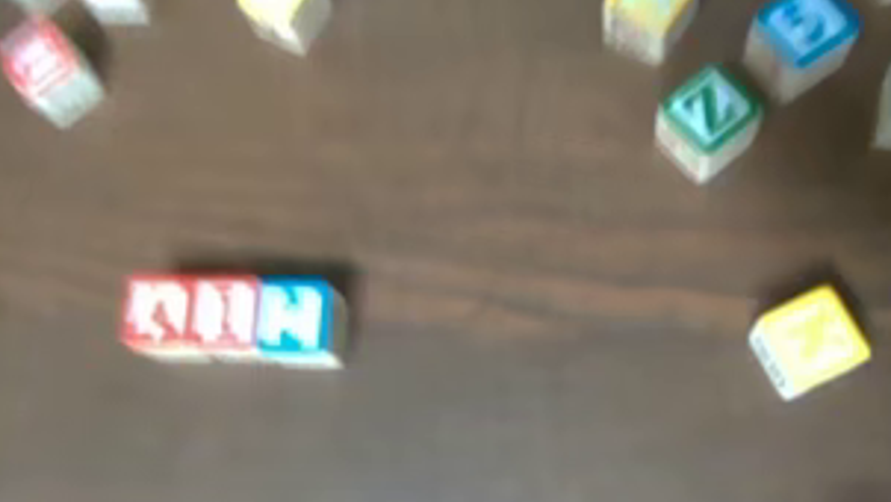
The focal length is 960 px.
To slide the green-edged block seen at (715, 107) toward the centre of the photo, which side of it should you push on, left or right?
Right.
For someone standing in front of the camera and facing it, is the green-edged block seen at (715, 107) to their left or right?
Left.
